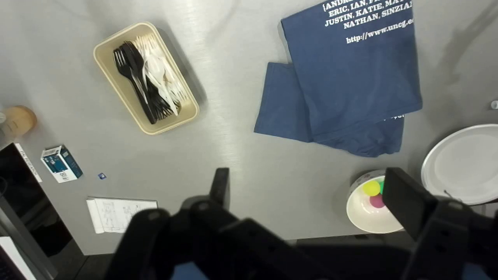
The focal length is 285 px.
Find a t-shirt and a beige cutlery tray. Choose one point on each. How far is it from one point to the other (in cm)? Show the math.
T-shirt: at (353, 78), depth ~ 60.2 cm
Beige cutlery tray: at (116, 87), depth ~ 61.9 cm
Difference across the image ~ 50.9 cm
Depth difference = 61.9 - 60.2 = 1.7 cm
Distance = sqrt(difference across the image**2 + depth difference**2) = sqrt(50.9**2 + 1.7**2) = 50.9 cm
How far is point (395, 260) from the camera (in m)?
0.09
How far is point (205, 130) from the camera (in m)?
0.70
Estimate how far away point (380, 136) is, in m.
0.67
